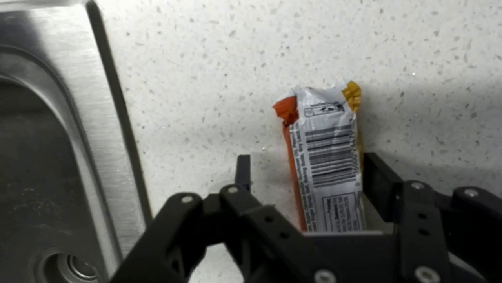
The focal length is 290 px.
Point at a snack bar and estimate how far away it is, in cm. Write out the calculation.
Location: (329, 157)
Endpoints: (289, 158), (361, 156)
Size in the image = sqrt((361 - 289)^2 + (158 - 156)^2) = 72 px
Physical size ≈ 3.8 cm
Distance = focal length * physical size / size in the image = 290 * 3.8 / 72 = 15.3 cm
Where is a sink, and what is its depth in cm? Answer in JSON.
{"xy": [106, 169], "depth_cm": 19.7}
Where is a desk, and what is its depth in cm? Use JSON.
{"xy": [188, 70], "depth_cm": 17.2}
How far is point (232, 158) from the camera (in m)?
0.185
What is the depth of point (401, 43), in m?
0.155
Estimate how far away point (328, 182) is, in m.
0.154
